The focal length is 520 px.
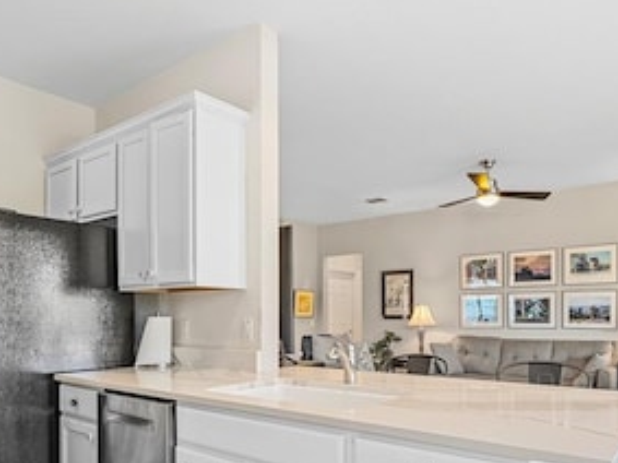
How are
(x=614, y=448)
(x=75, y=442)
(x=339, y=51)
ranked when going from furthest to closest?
1. (x=339, y=51)
2. (x=75, y=442)
3. (x=614, y=448)

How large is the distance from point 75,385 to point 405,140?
3.28 meters

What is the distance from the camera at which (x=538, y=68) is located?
3.28 metres

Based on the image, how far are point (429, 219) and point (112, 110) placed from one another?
4561 millimetres

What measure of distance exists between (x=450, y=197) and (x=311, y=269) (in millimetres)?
2770

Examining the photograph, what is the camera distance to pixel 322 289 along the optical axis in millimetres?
8495

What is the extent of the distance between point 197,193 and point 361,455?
67.3 inches

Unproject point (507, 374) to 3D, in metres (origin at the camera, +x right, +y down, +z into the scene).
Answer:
(2.41, 1.71, 5.66)

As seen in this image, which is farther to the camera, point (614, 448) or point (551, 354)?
point (551, 354)

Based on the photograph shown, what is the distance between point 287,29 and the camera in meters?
3.02

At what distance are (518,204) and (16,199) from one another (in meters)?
5.23

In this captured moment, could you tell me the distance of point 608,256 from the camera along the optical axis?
5.49 m

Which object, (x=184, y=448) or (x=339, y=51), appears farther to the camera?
(x=339, y=51)

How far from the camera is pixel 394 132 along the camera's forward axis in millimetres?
4519

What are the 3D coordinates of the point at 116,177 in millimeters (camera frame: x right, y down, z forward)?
(-1048, -264, 3267)

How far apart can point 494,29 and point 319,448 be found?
2.45 metres

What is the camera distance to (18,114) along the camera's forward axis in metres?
3.86

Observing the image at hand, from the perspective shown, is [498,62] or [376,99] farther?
[376,99]

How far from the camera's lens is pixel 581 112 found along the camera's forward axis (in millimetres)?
3843

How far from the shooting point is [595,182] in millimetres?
5662

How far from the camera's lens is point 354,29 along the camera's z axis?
2992 millimetres

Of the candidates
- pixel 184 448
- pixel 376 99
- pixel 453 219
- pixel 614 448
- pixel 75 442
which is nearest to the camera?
pixel 614 448

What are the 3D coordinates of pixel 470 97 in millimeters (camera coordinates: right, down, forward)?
(1201, -930, 3746)
